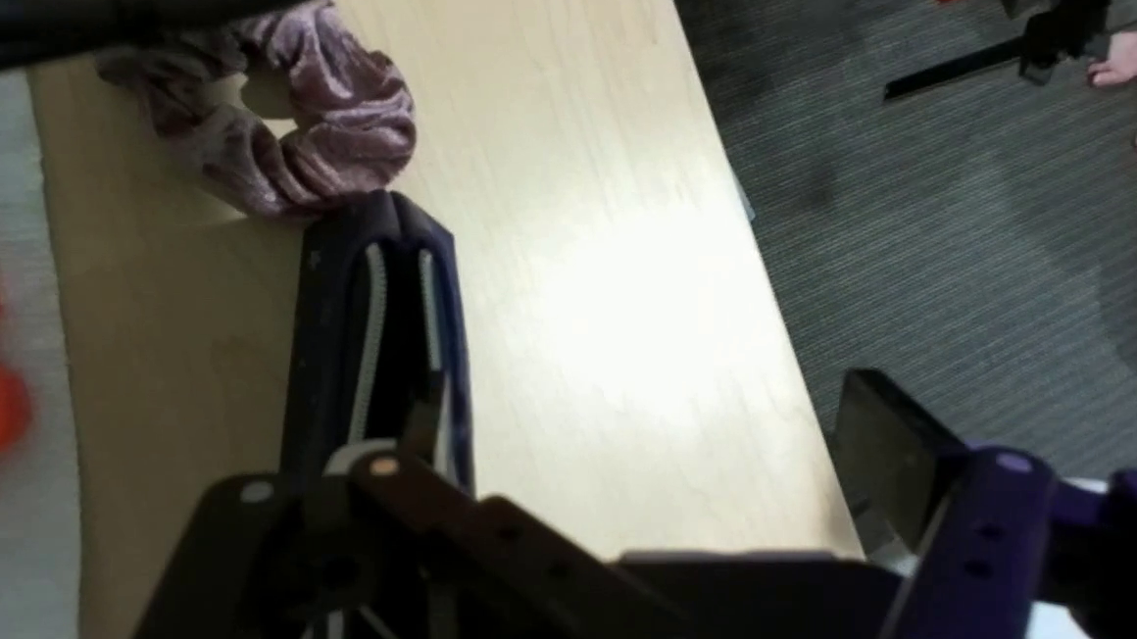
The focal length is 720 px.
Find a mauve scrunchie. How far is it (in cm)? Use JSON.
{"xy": [294, 175], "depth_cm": 27.1}
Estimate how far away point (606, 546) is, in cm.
32.5
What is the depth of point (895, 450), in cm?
13.7
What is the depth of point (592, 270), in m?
0.319
